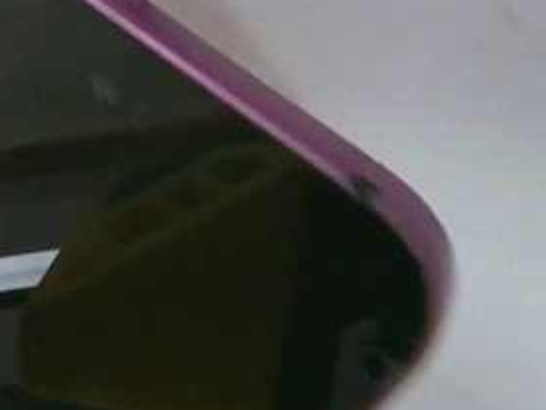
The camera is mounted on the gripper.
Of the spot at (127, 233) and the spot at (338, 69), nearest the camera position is the spot at (127, 233).
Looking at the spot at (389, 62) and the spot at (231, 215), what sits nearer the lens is the spot at (231, 215).
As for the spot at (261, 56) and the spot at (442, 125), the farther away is the spot at (261, 56).
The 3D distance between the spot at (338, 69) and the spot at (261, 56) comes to 0.03 m.
